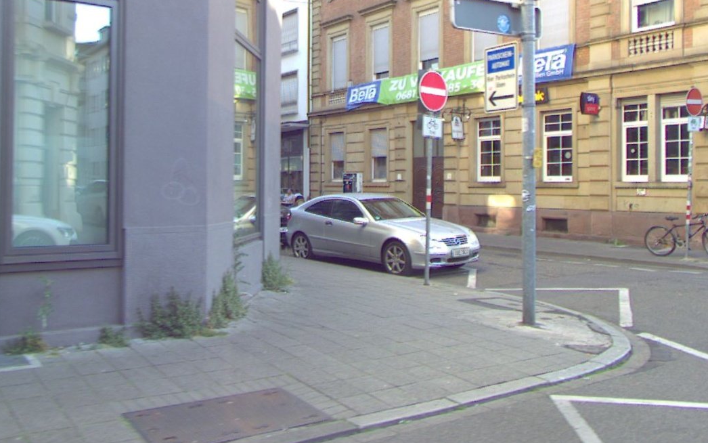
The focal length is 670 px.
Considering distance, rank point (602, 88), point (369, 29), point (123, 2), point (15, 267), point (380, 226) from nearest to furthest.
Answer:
point (15, 267) → point (123, 2) → point (380, 226) → point (602, 88) → point (369, 29)

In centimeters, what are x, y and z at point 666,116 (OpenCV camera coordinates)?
(776, -259, 1811)

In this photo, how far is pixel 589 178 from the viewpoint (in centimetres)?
1927

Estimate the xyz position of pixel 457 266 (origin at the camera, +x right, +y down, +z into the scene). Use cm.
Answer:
(185, 78, 1279)

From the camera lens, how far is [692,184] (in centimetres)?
1736

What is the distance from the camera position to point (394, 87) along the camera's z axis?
2478cm

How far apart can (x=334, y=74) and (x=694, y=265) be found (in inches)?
680

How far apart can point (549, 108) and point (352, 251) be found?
1011 centimetres

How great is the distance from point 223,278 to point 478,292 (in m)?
4.07

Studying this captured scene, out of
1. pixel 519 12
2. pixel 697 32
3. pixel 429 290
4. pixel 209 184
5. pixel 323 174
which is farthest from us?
pixel 323 174

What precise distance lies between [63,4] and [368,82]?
2062 cm

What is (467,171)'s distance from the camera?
2274 centimetres

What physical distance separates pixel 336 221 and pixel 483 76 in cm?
596

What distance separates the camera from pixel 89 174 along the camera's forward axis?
6040mm

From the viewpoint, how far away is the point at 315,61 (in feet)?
94.4

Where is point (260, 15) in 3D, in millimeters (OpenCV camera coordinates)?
(-1249, -2641, 8688)

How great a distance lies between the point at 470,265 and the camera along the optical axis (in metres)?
12.9

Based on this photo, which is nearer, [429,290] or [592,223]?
[429,290]

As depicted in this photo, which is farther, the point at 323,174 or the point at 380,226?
the point at 323,174

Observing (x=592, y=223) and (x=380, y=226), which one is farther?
(x=592, y=223)

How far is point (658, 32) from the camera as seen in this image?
17.7 metres

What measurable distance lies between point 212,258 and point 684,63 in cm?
1474

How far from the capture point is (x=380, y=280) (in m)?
10.3
